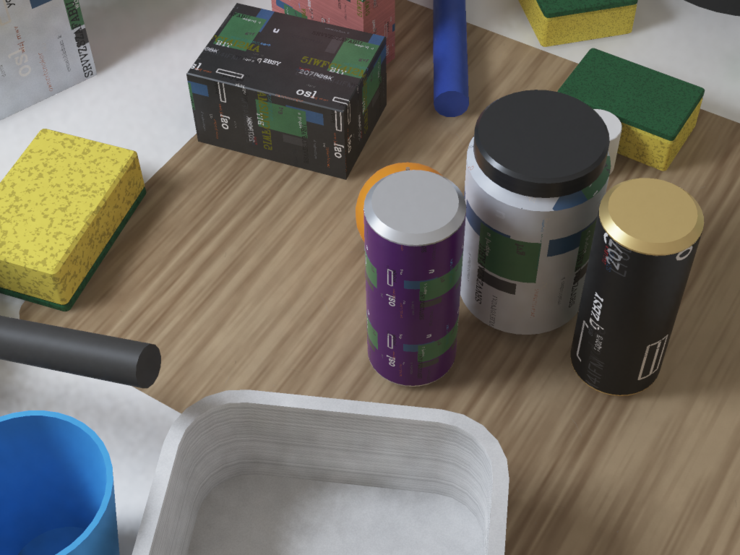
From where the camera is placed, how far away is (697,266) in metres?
0.75

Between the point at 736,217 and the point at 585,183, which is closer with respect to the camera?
the point at 585,183

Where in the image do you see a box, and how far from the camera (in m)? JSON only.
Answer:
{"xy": [289, 89], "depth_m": 0.767}

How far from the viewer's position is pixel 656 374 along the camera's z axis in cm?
68.2

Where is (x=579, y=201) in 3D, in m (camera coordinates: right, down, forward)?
(0.112, -0.040, 0.627)

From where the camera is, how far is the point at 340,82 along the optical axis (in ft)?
2.53

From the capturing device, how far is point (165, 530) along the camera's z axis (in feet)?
1.88

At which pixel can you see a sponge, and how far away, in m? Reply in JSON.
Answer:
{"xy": [63, 214], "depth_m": 0.731}

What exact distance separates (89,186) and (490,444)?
32.2 cm

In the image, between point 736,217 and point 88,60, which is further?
point 88,60

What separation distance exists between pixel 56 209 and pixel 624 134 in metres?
0.38

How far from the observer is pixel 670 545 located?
626mm

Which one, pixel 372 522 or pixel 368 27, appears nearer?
pixel 372 522

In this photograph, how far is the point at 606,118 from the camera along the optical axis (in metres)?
0.78

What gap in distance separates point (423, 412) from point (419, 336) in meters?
0.07

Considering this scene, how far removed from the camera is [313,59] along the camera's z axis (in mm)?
786

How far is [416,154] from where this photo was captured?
81.7 centimetres

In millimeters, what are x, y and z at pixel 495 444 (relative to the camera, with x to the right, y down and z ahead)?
(62, 83, 580)

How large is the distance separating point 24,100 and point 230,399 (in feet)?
1.18
